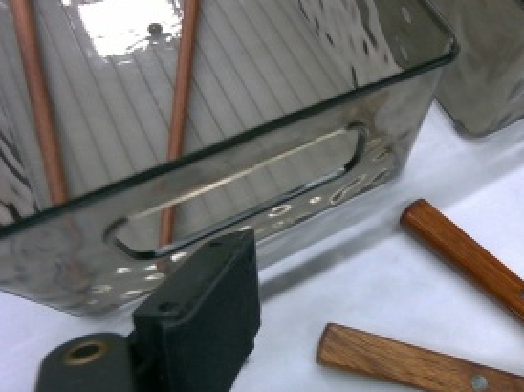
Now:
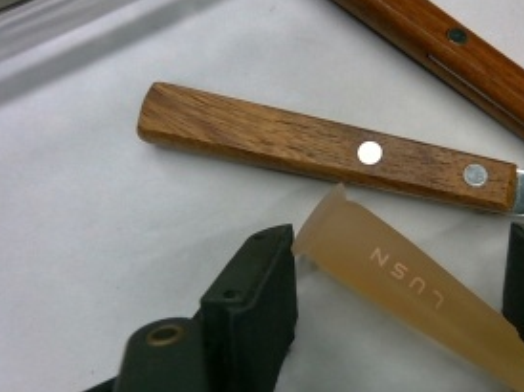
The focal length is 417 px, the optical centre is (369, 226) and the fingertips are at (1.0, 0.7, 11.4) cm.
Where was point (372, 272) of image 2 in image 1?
out of view
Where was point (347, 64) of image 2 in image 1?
[448, 302]
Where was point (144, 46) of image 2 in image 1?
[308, 286]
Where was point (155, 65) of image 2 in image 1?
[317, 301]
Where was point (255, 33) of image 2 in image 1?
[385, 277]
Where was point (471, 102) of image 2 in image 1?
out of view
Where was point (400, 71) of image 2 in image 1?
[485, 309]
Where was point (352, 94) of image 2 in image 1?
[454, 326]
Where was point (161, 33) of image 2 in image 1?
[320, 275]
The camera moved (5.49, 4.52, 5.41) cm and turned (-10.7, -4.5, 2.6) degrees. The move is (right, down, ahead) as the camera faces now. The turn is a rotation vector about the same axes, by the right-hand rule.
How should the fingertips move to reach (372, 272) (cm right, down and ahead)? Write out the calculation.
Same point in image 1: out of view, so can't triangulate
Depth ≈ 9.2 cm
Right of the camera = (x − centre x) × depth ÷ focal length = (372 − 369) × 9.2 ÷ 417 = 0.1 cm
Down from the camera = (y − centre y) × depth ÷ focal length = (272 − 226) × 9.2 ÷ 417 = 1.0 cm
Offset = (right, down, depth) − fingertips = (0.1, 1.0, 9.2) − (1.0, 0.7, 11.4) = (-0.9, 0.3, -2.2) cm
Between the fingers? yes
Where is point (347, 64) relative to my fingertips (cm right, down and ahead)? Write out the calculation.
Same point in image 1: (448, 302)
Lens distortion: small
With the camera's turn undone = (448, 302) rotated by (10.7, 4.5, -2.6) degrees = (483, 220)
Shift in y = 220 − 64 = 156 px
Pixels from centre = 220 − 226 = -6 px
Depth = (focal length × move down − pixels from centre × move ahead) ÷ shift = (417 × 4.52 − (-6) × 5.41) ÷ 156 = (1884.84 − (-32.46)) ÷ 156 = 1917.3 ÷ 156 = 12.3 cm
Right of the camera = (x − centre x) × depth ÷ focal length = (347 − 369) × 12.3 ÷ 417 = -0.6 cm
Down from the camera = (y − centre y) × depth ÷ focal length = (64 − 226) × 12.3 ÷ 417 = -4.8 cm
Offset = (right, down, depth) − fingertips = (-0.6, -4.8, 12.3) − (1.0, 0.7, 11.4) = (-1.6, -5.5, 0.9) cm
Between the fingers? no
